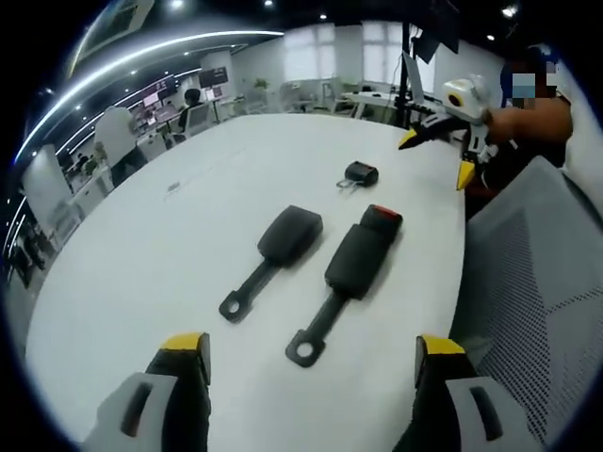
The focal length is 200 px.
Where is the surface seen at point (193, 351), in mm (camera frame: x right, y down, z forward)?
(-56, 54, 73)

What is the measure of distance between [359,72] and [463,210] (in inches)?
149.71

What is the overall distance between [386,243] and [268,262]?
13.5 centimetres

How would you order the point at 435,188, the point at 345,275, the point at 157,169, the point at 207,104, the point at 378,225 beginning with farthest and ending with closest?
the point at 207,104
the point at 157,169
the point at 435,188
the point at 378,225
the point at 345,275

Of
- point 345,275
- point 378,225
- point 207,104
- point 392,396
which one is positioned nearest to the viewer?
point 392,396

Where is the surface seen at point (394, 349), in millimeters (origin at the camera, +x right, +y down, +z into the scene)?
(76, 101, 150)

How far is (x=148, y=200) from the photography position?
349 millimetres

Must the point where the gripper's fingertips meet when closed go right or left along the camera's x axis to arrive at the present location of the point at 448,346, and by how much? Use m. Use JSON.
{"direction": "right", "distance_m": 0.069}

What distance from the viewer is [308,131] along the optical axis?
0.544 metres

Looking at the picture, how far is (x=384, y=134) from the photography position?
0.534 m

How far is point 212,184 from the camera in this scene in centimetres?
35.3

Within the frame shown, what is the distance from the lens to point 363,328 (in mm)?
168

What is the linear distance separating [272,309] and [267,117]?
83.5 cm

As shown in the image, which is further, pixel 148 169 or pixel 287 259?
pixel 148 169

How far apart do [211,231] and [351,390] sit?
258 mm

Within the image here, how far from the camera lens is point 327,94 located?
3002mm

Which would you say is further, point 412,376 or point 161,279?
point 161,279

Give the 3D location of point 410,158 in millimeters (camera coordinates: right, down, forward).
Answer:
(238, -191, 406)

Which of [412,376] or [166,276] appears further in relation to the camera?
[166,276]

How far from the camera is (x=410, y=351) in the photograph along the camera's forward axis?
0.146 metres

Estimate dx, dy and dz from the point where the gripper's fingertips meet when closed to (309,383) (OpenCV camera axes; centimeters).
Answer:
(-0.4, 6.2, 1.9)

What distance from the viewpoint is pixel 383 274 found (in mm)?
207

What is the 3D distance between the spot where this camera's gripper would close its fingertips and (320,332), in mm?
55

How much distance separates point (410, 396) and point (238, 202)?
0.335 metres

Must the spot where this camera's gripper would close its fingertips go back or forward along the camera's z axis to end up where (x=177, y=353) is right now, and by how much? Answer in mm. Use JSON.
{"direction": "back", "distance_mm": 47}

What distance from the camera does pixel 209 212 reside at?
0.290 m

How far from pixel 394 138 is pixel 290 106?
355.2cm
